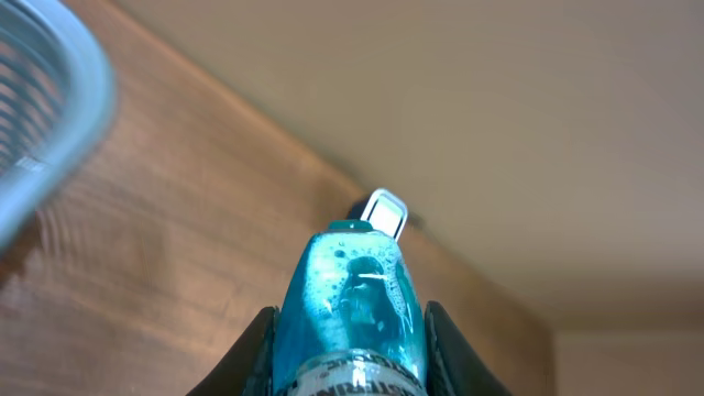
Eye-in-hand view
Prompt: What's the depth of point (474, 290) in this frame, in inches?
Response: Maybe 34.5 in.

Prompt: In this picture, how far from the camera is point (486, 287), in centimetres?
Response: Approximately 91.4 cm.

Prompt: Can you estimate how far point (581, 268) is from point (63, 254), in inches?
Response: Just about 36.6 in.

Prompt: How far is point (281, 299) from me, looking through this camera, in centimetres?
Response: Roughly 54.8 cm.

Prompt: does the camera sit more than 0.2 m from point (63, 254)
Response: yes

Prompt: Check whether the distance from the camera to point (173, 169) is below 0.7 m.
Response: yes

